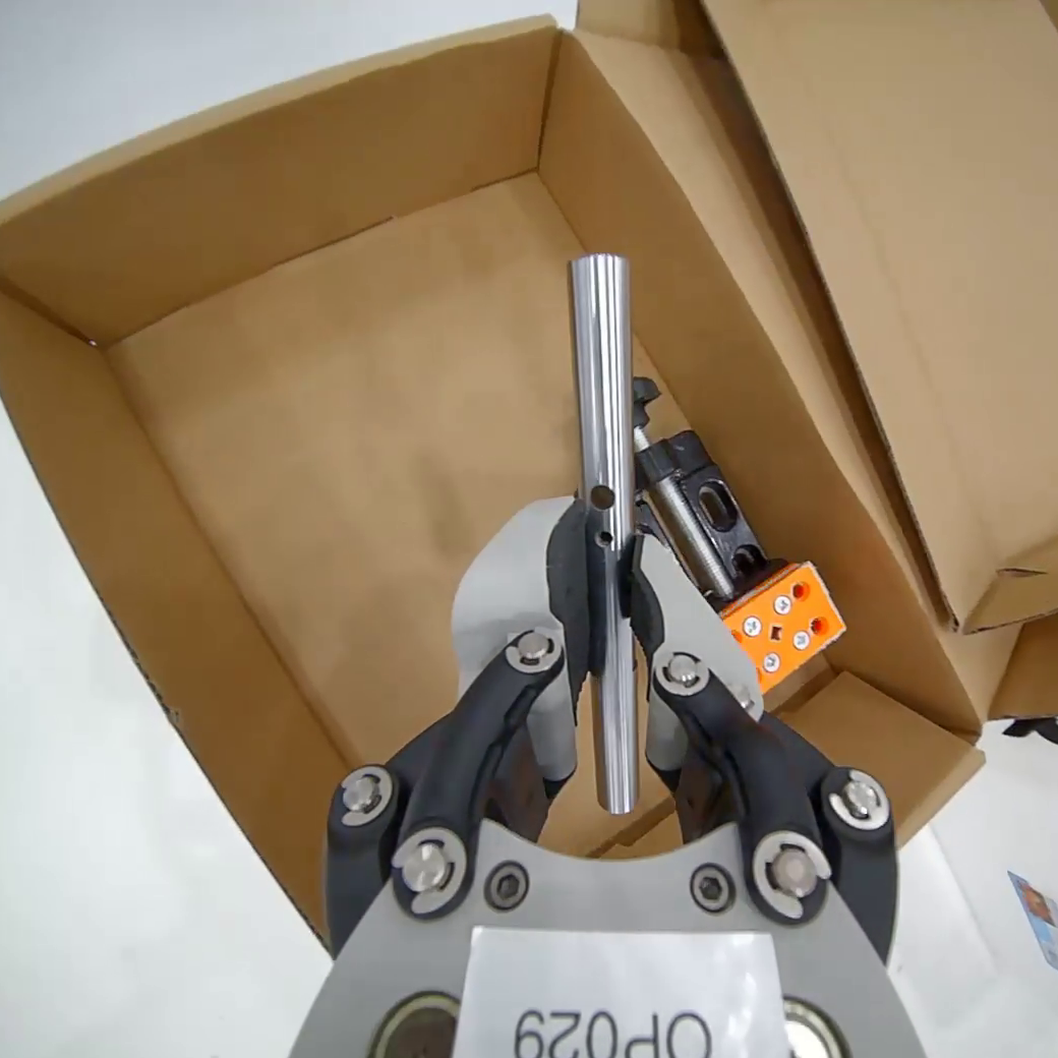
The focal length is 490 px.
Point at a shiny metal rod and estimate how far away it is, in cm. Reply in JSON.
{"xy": [600, 278], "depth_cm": 10.9}
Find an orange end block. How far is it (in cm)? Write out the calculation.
Location: (785, 621)
Edges: (760, 587), (809, 660)
Size in the image = √((809 - 760)² + (660 - 587)²) = 88 px
Real size ≈ 3.4 cm
Depth = focal length × real size / size in the image = 490 × 3.4 / 88 = 18.9 cm
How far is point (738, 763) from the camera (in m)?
0.073
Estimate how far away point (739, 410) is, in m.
0.201
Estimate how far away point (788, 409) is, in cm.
18.0
